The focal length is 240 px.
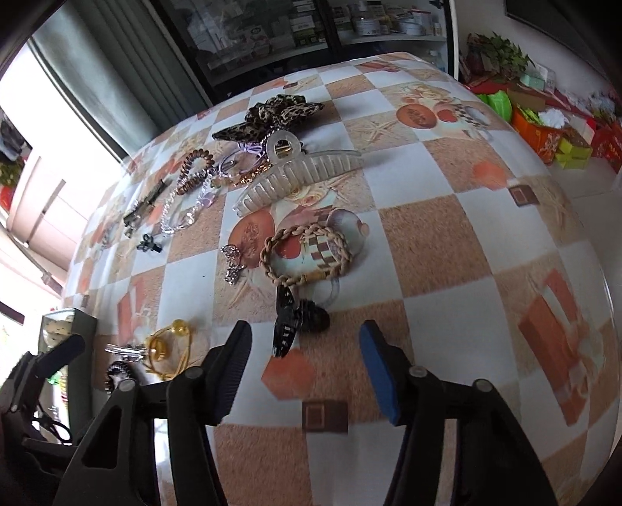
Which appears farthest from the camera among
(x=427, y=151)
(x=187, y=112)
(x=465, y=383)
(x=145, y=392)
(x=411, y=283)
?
(x=187, y=112)

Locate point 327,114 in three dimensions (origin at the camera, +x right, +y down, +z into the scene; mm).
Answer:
(27, -174, 235)

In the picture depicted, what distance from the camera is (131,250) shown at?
23.6 cm

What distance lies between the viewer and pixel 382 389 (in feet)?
0.251

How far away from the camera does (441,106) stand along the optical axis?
184 millimetres

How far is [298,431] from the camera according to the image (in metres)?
0.111

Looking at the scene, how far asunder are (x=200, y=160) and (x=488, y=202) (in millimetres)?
295

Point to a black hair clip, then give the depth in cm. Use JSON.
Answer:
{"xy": [289, 321], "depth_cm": 12.7}

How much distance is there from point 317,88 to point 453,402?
0.382 metres

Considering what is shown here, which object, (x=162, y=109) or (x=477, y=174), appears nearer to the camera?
(x=477, y=174)

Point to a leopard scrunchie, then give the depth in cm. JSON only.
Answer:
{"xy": [268, 114], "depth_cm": 21.0}

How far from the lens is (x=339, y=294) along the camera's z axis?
14.2 cm

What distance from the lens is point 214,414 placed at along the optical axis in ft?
0.209

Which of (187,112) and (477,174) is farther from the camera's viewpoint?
(187,112)

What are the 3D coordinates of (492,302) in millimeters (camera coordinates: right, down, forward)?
(110, 21, 107)

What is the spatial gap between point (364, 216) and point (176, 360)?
0.574ft

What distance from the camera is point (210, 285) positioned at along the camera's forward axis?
173 mm

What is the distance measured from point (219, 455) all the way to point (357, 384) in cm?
10.3

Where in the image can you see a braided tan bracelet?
[307,253]

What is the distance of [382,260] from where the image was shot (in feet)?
0.468
